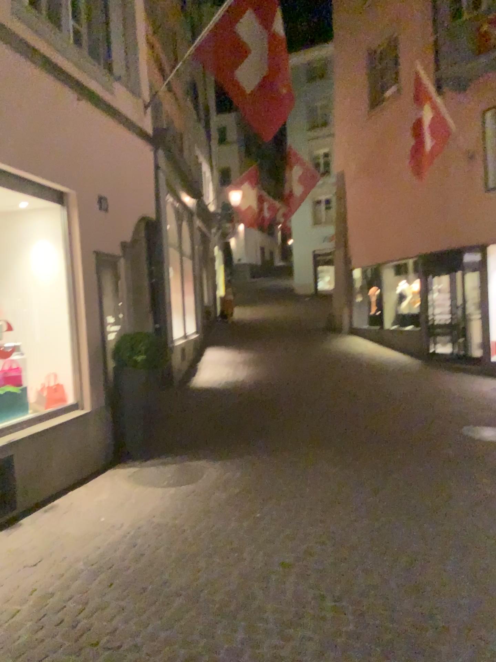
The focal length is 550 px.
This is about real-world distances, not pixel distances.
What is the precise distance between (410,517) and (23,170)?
4.07 meters

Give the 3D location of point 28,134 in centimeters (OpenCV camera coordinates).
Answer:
(-178, -154, 445)

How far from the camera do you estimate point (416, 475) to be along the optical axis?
4984mm

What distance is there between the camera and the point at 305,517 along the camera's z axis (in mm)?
4039

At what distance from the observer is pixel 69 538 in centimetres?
359

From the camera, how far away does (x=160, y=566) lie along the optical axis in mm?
3268

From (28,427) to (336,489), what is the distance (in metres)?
2.58

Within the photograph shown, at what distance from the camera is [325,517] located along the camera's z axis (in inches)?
160

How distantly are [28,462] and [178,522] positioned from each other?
1.36 meters

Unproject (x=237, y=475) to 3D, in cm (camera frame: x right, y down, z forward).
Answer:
(-8, 133, 480)

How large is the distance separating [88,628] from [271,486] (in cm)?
219

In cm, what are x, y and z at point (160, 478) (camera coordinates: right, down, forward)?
(-75, 133, 472)

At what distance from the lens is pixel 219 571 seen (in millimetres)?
3238

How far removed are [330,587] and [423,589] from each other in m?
0.54

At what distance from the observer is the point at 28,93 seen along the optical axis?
14.6 ft

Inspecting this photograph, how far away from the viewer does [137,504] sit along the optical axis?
4.17 m

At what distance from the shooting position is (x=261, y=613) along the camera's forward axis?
285 centimetres
